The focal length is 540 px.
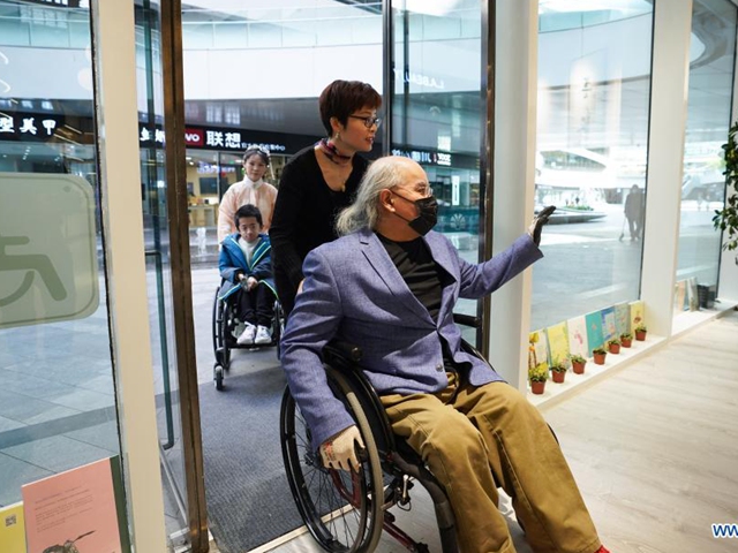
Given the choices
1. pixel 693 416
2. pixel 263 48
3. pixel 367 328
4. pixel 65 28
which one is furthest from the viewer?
pixel 263 48

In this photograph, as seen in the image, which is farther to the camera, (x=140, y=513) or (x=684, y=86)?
(x=684, y=86)

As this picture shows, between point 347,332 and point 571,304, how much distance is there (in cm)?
252

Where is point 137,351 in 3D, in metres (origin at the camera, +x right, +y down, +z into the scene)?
(-0.60, 0.20, 1.41)

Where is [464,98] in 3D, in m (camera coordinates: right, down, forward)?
(0.52, -0.98, 2.94)

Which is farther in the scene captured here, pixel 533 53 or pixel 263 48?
pixel 263 48

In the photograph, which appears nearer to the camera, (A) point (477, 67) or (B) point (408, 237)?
(B) point (408, 237)

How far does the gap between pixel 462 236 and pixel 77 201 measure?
1.97m

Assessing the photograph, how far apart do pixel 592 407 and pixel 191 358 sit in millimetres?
2271

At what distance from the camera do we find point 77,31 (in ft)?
4.29

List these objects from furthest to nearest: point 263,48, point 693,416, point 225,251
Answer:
point 263,48 > point 225,251 > point 693,416

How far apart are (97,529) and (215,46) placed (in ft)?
20.6

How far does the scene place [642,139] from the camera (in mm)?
4216

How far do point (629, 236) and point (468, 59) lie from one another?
88.2 inches

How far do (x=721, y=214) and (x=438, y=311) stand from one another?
4.54 meters

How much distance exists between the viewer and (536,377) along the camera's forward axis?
2976 millimetres

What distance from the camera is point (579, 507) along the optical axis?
1466 millimetres

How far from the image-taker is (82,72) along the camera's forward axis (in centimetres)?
132

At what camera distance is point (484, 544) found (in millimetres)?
1318

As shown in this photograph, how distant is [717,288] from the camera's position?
567 centimetres

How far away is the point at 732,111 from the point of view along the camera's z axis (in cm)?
540

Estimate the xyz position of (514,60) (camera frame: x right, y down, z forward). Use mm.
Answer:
(651, -963, 2380)

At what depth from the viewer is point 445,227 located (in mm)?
2940
